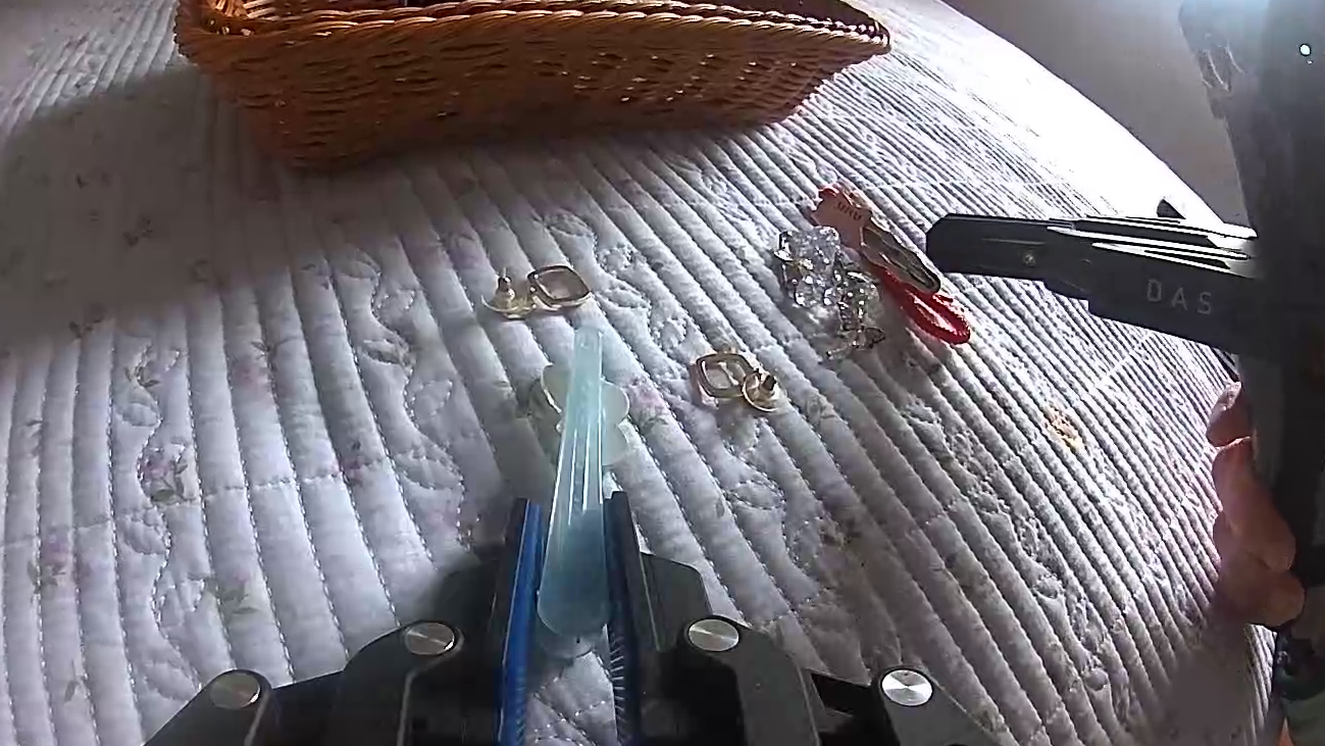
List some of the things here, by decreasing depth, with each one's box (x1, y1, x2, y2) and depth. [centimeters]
- gold earring: [526, 264, 593, 310]; 17.0 cm
- gold earring: [483, 271, 537, 319]; 16.3 cm
- gold earring: [691, 348, 758, 401]; 16.0 cm
- gold earring: [740, 370, 782, 413]; 15.6 cm

